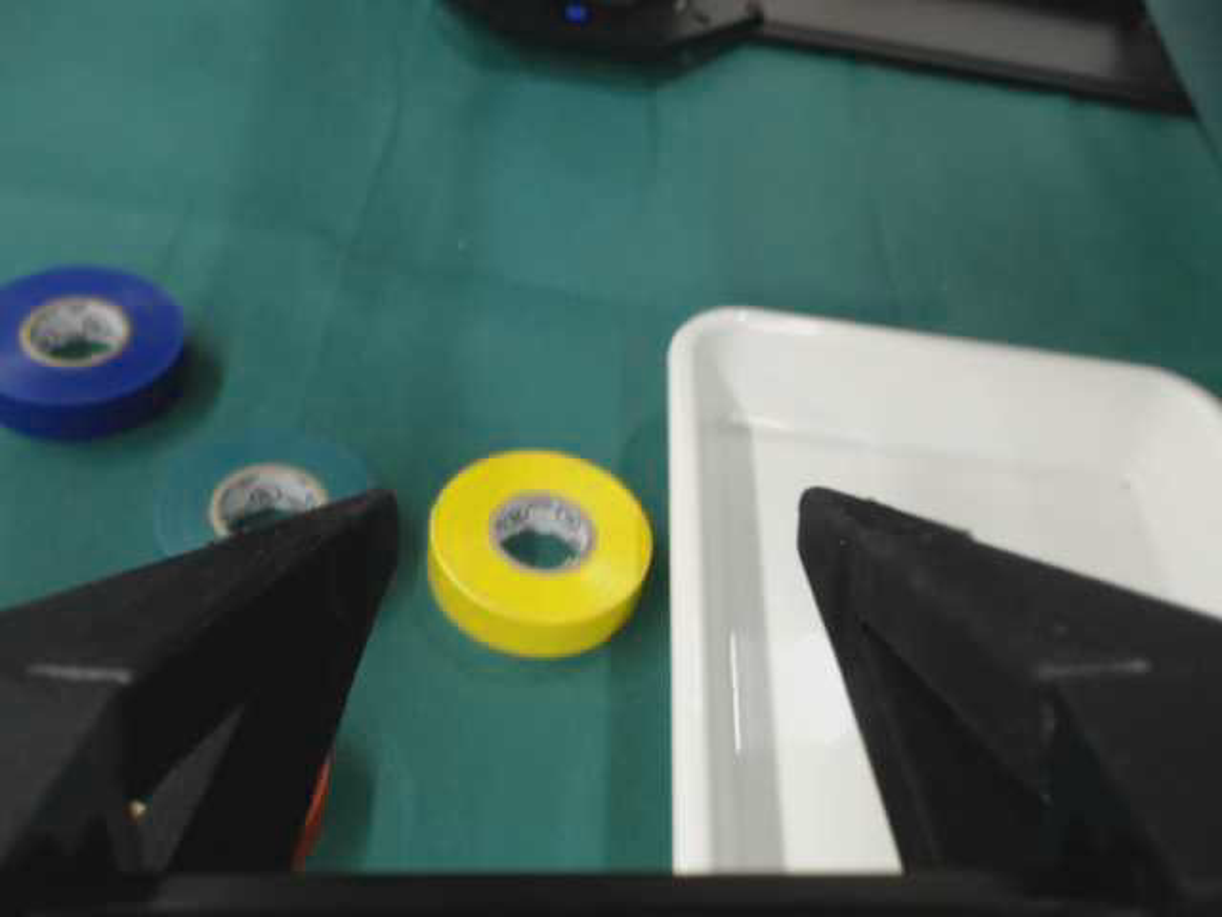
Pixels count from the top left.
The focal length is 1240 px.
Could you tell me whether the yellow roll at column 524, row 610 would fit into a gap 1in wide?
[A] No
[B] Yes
[A] No
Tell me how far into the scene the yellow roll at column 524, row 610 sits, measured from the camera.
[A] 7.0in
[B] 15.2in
[B] 15.2in
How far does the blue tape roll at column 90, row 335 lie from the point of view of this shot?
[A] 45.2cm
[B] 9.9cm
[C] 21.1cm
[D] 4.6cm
[A] 45.2cm
